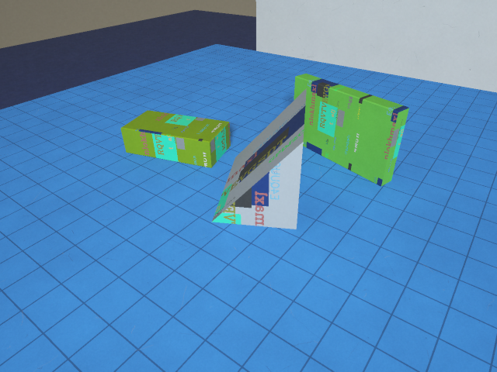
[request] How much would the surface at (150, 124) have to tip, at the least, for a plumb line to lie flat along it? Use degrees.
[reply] 90 deg
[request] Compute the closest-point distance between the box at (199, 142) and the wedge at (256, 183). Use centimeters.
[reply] 1.3 cm
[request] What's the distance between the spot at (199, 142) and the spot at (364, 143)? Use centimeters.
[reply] 13.8 cm
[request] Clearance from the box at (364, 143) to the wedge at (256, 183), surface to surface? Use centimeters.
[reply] 2.2 cm
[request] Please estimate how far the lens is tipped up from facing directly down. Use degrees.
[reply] 56 deg
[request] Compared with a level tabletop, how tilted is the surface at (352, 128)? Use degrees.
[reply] 90 deg
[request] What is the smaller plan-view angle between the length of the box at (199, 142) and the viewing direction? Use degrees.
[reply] 69 deg
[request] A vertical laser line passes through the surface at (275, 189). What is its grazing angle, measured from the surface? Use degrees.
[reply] 0 deg
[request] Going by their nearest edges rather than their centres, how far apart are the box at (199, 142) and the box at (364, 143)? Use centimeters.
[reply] 6.2 cm
